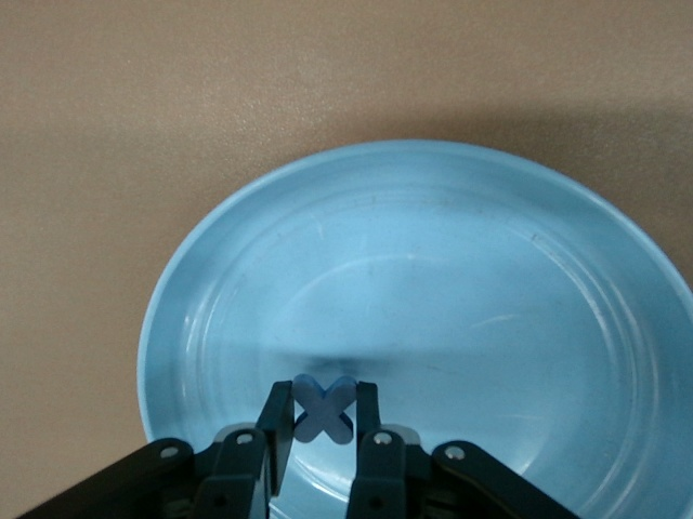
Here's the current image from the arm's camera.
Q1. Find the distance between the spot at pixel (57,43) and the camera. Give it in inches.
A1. roughly 6.1 inches

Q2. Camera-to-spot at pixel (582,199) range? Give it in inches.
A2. roughly 4.6 inches

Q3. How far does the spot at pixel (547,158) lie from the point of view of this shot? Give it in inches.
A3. roughly 5.5 inches

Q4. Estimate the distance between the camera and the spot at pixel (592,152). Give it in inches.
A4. roughly 5.4 inches

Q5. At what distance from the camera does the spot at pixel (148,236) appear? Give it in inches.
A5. roughly 6.7 inches

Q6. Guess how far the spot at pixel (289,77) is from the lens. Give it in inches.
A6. roughly 5.7 inches

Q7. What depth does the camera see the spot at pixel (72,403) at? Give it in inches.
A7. roughly 7.9 inches

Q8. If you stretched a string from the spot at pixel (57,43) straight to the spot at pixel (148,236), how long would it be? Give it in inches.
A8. roughly 3.0 inches

